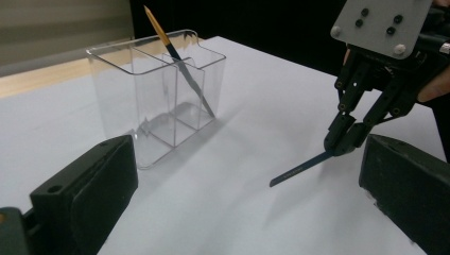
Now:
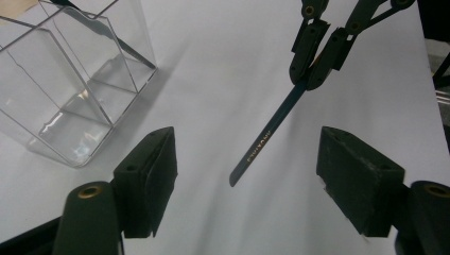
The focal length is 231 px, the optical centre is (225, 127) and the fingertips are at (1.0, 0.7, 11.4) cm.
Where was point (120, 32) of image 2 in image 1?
[206, 83]
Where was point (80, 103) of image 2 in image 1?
[156, 125]
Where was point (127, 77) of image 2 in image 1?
[193, 117]
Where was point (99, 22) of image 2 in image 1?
[198, 73]
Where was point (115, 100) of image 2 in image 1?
[179, 131]
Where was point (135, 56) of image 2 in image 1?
[204, 104]
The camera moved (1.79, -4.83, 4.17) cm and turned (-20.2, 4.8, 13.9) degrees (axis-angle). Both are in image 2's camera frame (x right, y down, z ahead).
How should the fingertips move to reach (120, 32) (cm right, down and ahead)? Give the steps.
In image 1: (206, 83)
Lens distortion: small
With the camera's turn undone = (206, 83) rotated by (20.2, -4.8, -13.9) degrees = (160, -2)
Parallax in x = 160 - 120 = 40 px
Pixels from centre = 160 - 225 = -65 px
Depth = (focal length × move right - pixels from centre × move ahead) / parallax = (231 × 1.79 - (-65) × 4.17) / 40 = (413.49 - (-271.05)) / 40 = 684.54 / 40 = 17.1 cm
Right of the camera = (x - centre x) × depth / focal length = (120 - 225) × 17.1 / 231 = -7.8 cm
Down from the camera = (y - centre y) × depth / focal length = (32 - 127) × 17.1 / 231 = -7.0 cm
Offset = (right, down, depth) - fingertips = (-7.8, -7.0, 17.1) - (1.0, 0.7, 11.4) = (-8.8, -7.7, 5.7) cm
Between the fingers? no
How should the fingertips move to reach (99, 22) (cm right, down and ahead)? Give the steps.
In image 1: (198, 73)
Lens distortion: small
With the camera's turn undone = (198, 73) rotated by (20.2, -4.8, -13.9) degrees = (147, -13)
Parallax in x = 147 - 99 = 48 px
Pixels from centre = 147 - 225 = -78 px
Depth = (focal length × move right - pixels from centre × move ahead) / parallax = (231 × 1.79 - (-78) × 4.17) / 48 = (413.49 - (-325.26)) / 48 = 738.75 / 48 = 15.4 cm
Right of the camera = (x - centre x) × depth / focal length = (99 - 225) × 15.4 / 231 = -8.4 cm
Down from the camera = (y - centre y) × depth / focal length = (22 - 127) × 15.4 / 231 = -7.0 cm
Offset = (right, down, depth) - fingertips = (-8.4, -7.0, 15.4) - (1.0, 0.7, 11.4) = (-9.4, -7.7, 4.0) cm
Between the fingers? no
